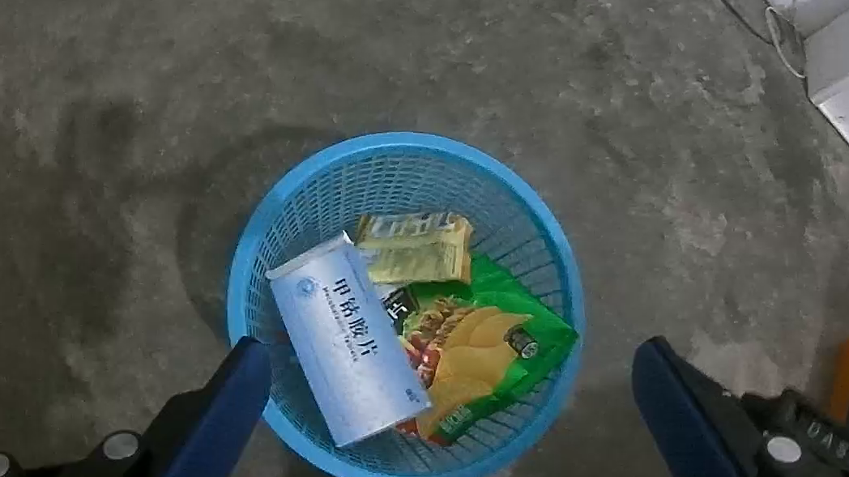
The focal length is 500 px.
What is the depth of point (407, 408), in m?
0.31
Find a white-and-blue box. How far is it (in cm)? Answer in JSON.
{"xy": [347, 342], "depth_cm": 31.9}
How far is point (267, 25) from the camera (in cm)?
59.2
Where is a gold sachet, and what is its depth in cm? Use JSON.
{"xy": [418, 249], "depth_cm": 38.7}
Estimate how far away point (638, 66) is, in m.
0.78
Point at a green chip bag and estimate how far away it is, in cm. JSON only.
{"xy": [494, 342], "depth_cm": 34.7}
